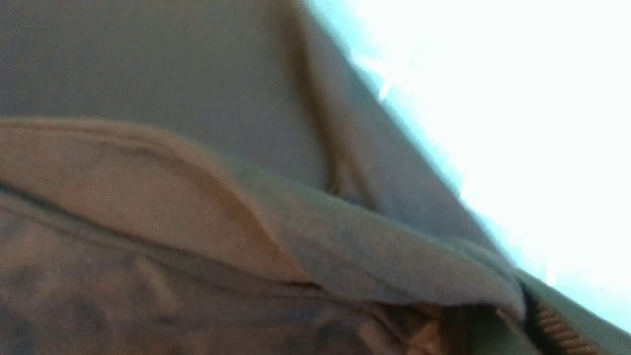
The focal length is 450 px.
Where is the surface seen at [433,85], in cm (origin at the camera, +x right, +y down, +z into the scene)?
(4.4, -4.1, 18.1)

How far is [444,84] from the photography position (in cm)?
18.2

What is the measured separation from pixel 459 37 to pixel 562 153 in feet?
0.21

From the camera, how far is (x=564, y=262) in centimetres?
17.8

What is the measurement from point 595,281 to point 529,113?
72 mm

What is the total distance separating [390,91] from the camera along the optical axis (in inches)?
6.76

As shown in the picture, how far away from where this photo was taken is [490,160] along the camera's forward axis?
0.18 meters

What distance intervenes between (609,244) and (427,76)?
0.10 meters

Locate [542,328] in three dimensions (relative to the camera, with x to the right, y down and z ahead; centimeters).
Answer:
(4.1, 2.7, 8.5)

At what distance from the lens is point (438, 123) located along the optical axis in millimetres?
179

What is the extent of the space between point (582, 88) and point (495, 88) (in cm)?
4.0

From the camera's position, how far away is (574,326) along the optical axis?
7.8 centimetres

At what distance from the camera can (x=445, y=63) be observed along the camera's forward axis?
184mm

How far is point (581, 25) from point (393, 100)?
0.318 feet

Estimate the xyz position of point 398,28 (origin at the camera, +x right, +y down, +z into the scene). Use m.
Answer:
(0.030, -0.064, 0.183)

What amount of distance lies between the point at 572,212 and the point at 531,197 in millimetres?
18

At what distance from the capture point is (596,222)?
18.3 cm

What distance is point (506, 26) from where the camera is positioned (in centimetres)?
19.1
